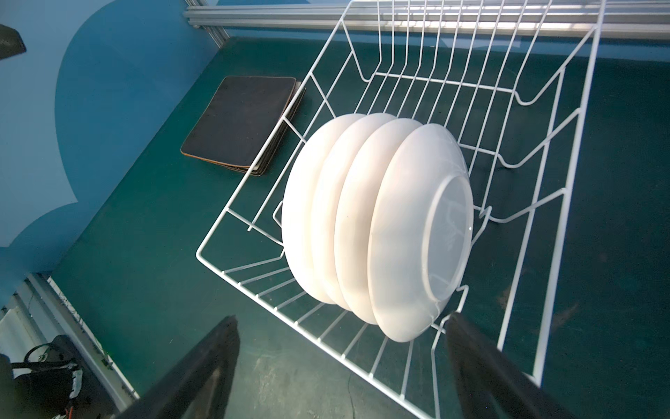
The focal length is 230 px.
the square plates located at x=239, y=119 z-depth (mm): 475
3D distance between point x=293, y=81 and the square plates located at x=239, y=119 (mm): 132
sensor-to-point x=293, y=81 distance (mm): 476
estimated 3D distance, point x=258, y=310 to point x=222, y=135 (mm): 317
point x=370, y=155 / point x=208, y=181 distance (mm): 420
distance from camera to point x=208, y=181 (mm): 490
